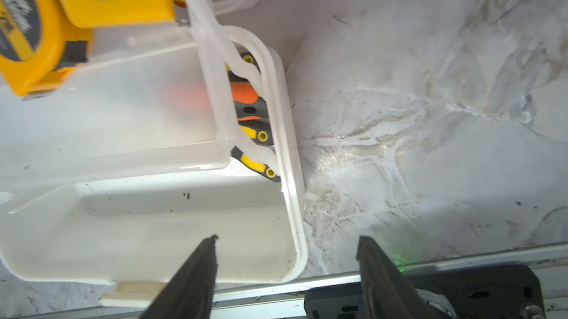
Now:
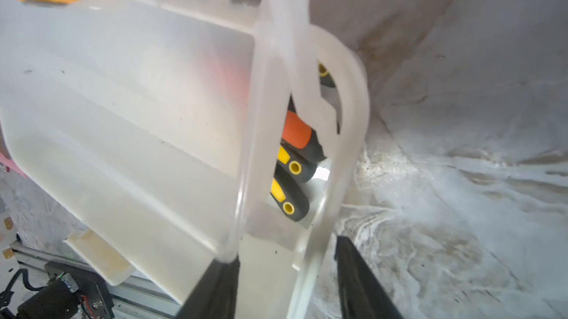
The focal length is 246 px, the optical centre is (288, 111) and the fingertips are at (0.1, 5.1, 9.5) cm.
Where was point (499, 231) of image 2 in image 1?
[345, 178]
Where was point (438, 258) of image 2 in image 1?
[319, 206]
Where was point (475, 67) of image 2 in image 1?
[316, 84]
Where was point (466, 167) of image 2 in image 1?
[322, 143]
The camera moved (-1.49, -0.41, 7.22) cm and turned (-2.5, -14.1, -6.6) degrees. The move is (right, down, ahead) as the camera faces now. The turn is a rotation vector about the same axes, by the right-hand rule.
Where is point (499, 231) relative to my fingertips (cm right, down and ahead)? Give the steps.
Same point in image 1: (345, 178)
Lens distortion: small
Corrected for the turn = (345, 178) rotated by (2.5, 14.1, 6.6) degrees = (404, 182)
Disparity in x = 404 - 499 = -95 px
Pixels from centre = 404 - 288 = 116 px
Depth = (focal length · move right - pixels from centre · move ahead) / disparity = (246 · (-1.49) - 116 · 7.22) / (-95) = (-366.54 - 837.52) / (-95) = -1204.06 / (-95) = 12.7 cm
Right of the camera ≈ 10.9 cm
Down from the camera ≈ 5.7 cm
Offset = (right, down, depth) - fingertips = (10.9, 5.7, 12.7) - (0.1, 5.1, 9.5) = (10.8, 0.6, 3.2) cm
If I closed now, would that point be between the fingertips? no
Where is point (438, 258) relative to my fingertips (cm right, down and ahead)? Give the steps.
Same point in image 1: (319, 206)
Lens distortion: small
Corrected for the turn = (319, 206) rotated by (2.5, 14.1, 6.6) degrees = (371, 206)
Disparity in x = 371 - 438 = -67 px
Pixels from centre = 371 - 288 = 83 px
Depth = (focal length · move right - pixels from centre · move ahead) / disparity = (246 · (-1.49) - 83 · 7.22) / (-67) = (-366.54 - 599.26) / (-67) = -965.8 / (-67) = 14.4 cm
Right of the camera ≈ 8.8 cm
Down from the camera ≈ 8.1 cm
Offset = (right, down, depth) - fingertips = (8.8, 8.1, 14.4) - (0.1, 5.1, 9.5) = (8.7, 3.0, 4.9) cm
If I closed now, would that point be between the fingertips? no
